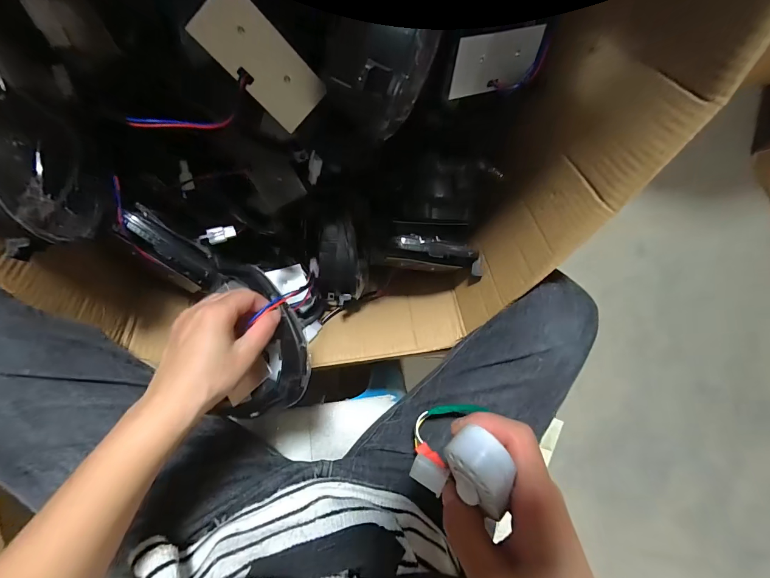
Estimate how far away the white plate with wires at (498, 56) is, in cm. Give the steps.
Opposite edges: (447, 99), (546, 22)
Actual span ≈ 11.7 cm
Apparent span = √((546 - 447)² + (99 - 22)²) = 125 px
Focal length ≈ 340 px
Distance from the camera = focal length · actual span / apparent span = 340 · 11.7 / 125 = 31.8 cm
